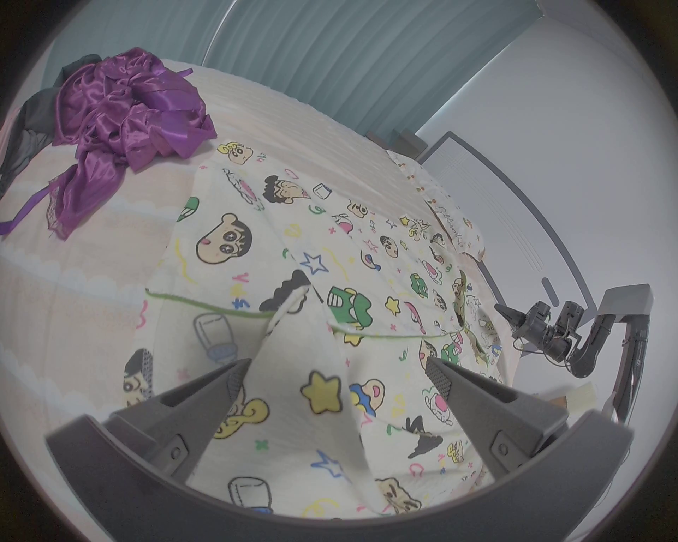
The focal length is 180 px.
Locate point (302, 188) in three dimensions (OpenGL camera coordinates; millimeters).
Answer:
(-48, 112, -232)

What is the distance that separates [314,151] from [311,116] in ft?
1.430

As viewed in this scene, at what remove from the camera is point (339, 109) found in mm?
1041

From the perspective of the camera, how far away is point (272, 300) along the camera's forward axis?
12.4 centimetres

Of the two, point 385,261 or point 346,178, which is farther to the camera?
point 346,178

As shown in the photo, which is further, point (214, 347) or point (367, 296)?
point (367, 296)

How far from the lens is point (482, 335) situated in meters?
0.340

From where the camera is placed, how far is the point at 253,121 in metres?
0.290

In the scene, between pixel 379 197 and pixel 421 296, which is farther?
pixel 379 197

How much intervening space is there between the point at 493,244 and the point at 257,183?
3.708 feet

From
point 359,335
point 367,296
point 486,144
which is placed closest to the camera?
point 359,335

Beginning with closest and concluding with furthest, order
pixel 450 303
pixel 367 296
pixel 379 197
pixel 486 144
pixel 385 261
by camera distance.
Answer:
pixel 367 296 → pixel 385 261 → pixel 450 303 → pixel 379 197 → pixel 486 144

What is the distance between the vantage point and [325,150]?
40.8 centimetres

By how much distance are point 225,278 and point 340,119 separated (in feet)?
4.967

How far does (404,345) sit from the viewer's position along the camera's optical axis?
0.175m

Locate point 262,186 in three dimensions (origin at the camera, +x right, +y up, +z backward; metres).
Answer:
(-0.089, 0.100, -0.194)

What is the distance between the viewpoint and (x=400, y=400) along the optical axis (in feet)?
0.471

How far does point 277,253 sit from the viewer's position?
0.144 meters

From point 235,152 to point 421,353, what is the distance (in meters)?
0.341

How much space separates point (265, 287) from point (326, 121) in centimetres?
89.6

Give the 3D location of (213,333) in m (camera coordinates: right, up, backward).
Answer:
(-0.077, -0.039, -0.097)

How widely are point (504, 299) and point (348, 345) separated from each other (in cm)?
104.0

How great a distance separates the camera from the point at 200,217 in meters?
0.127
